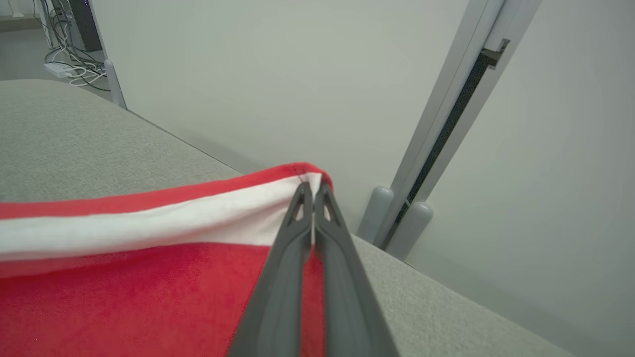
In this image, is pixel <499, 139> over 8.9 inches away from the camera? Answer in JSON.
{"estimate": true}
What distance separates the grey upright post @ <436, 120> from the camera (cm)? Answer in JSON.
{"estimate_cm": 37.0}
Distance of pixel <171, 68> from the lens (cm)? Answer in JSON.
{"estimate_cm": 61.6}
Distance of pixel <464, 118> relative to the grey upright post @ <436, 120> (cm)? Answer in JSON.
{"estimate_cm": 3.7}
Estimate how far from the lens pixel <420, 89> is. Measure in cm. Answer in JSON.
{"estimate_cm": 35.7}
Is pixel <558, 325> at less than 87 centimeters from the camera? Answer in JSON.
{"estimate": true}
